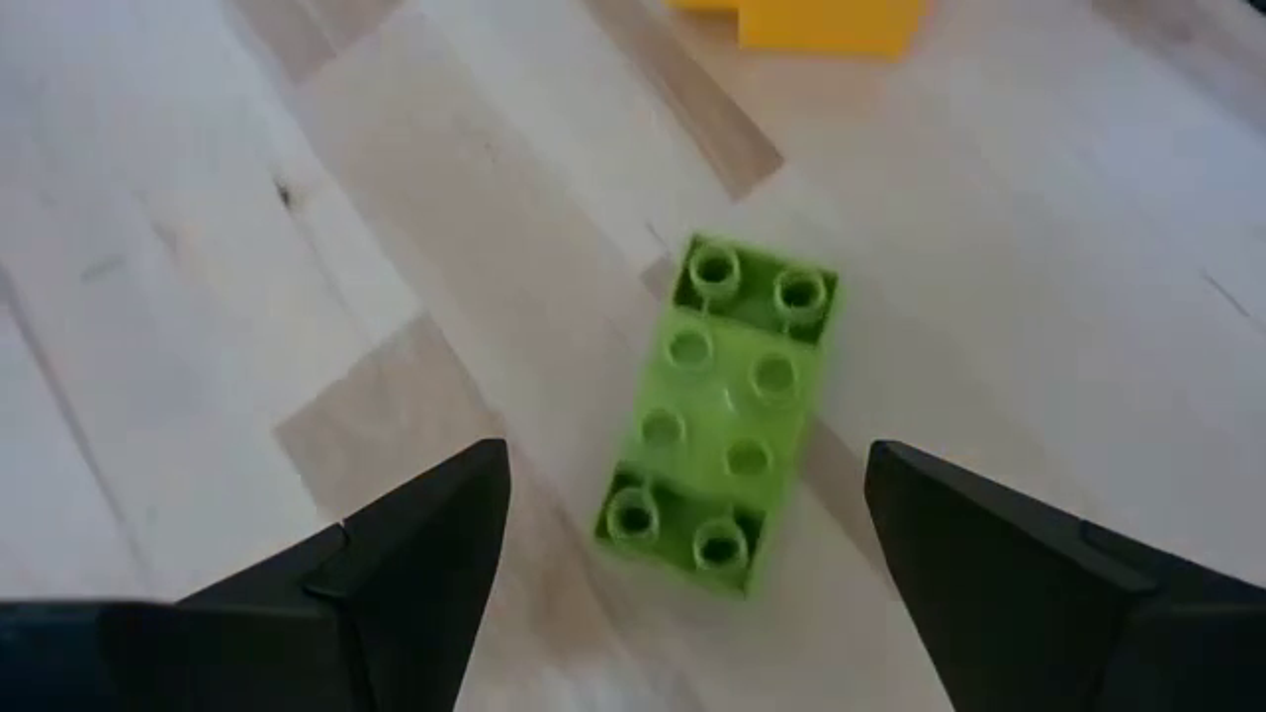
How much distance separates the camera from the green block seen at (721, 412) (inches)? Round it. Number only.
5
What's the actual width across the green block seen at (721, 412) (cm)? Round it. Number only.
3
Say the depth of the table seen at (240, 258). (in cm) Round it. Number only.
16
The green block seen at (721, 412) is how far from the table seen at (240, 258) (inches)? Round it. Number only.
5
